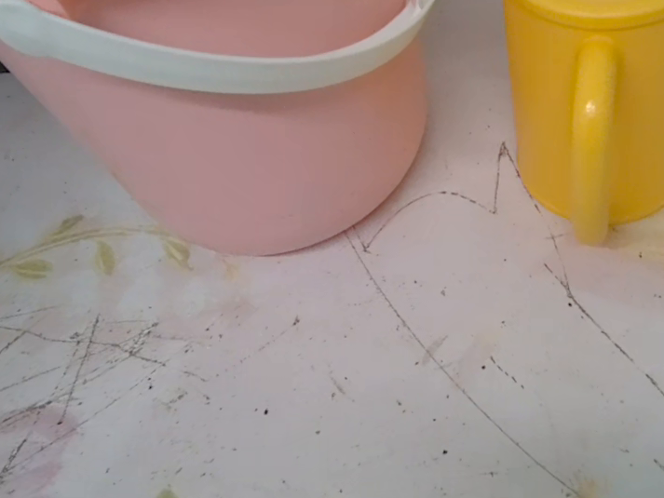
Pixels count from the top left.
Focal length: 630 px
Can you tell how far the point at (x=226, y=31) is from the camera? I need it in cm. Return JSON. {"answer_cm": 23.0}
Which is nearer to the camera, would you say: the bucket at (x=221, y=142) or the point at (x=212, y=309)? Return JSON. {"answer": "bucket at (x=221, y=142)"}
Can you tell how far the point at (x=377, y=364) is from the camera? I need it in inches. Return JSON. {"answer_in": 11.7}
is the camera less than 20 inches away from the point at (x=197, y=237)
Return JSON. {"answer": true}
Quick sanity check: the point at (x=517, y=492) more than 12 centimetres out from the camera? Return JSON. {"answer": true}
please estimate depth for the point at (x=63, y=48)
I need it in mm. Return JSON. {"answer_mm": 209}
